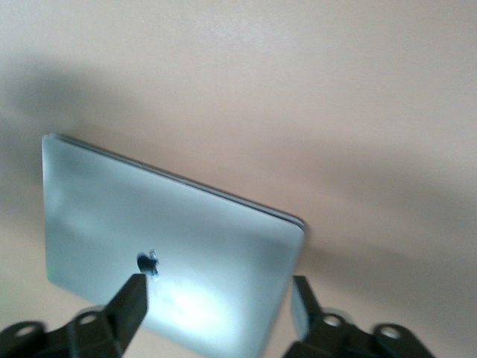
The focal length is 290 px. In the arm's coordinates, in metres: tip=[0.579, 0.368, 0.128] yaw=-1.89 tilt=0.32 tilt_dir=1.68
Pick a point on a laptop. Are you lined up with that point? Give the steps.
Laptop: at (216, 253)
Where the gripper would land: (264, 212)
Gap right in the picture: about -0.050 m
Gap up in the picture: about -0.049 m
Picture right, in the arm's axes = (cos(yaw), sin(yaw)) = (cos(-1.89), sin(-1.89)) = (-0.314, -0.949)
Picture up, in the arm's axes = (-sin(yaw), cos(yaw)) = (0.949, -0.314)
Move = gap right * picture right + gap up * picture up = -0.050 * (-0.314, -0.949) + (-0.049) * (0.949, -0.314) = (-0.031, 0.063) m
Goal = tip + move = (0.579, 0.368) + (-0.031, 0.063) = (0.548, 0.431) m
Length of the move = sqrt((-0.031)^2 + 0.063^2) = 0.070 m
Lined up (within 0.02 m)? 0.070 >= 0.02, so no
